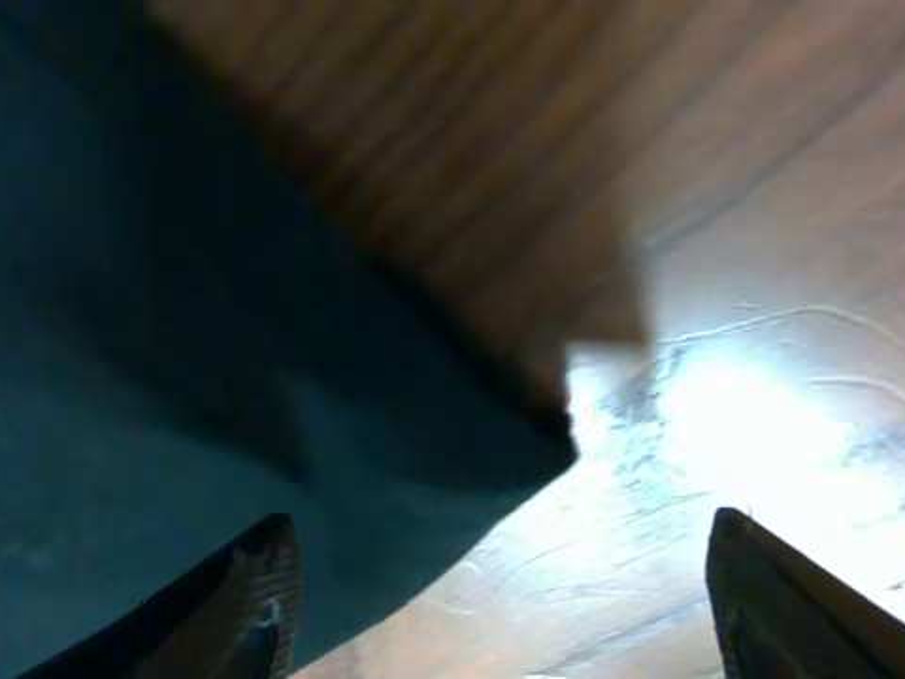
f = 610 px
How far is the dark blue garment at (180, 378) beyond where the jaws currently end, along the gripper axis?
approx. 23 mm
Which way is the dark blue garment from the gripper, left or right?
left
